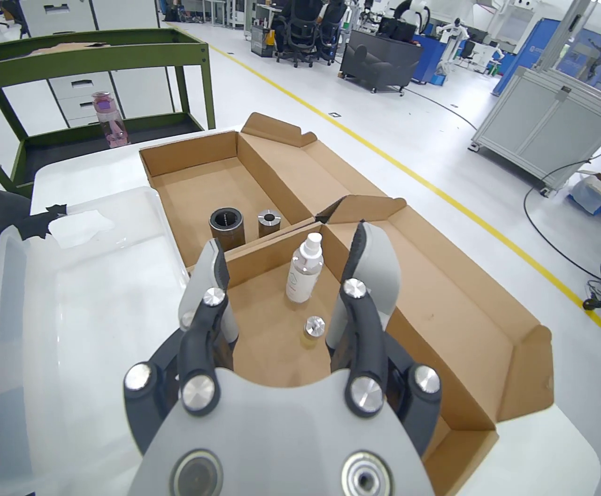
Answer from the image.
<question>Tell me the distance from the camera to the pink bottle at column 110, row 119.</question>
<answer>2.5 feet</answer>
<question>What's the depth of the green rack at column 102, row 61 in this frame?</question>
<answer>1.7 feet</answer>
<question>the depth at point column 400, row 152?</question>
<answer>6.7 feet</answer>
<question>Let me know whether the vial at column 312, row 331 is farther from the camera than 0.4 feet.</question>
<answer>Yep</answer>
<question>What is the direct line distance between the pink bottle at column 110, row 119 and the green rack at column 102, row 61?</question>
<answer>0.9 feet</answer>
